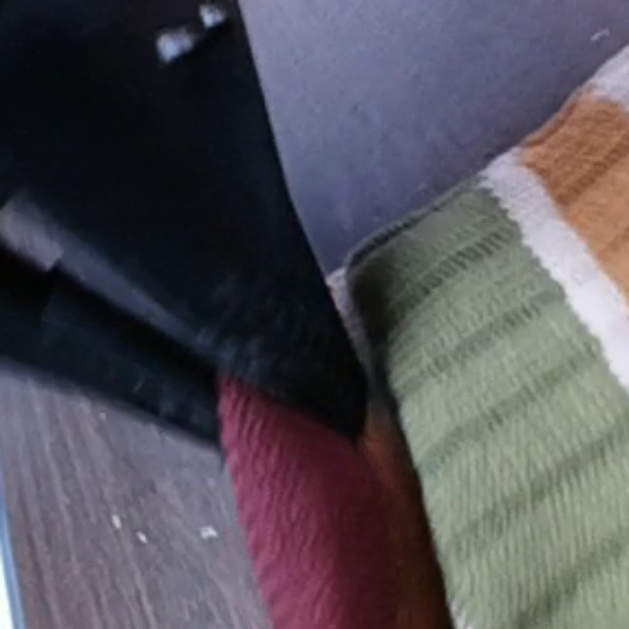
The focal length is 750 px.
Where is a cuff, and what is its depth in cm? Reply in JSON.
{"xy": [318, 603], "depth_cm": 8.7}
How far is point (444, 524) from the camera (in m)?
0.094
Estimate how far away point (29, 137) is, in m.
0.069
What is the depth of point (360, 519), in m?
0.093
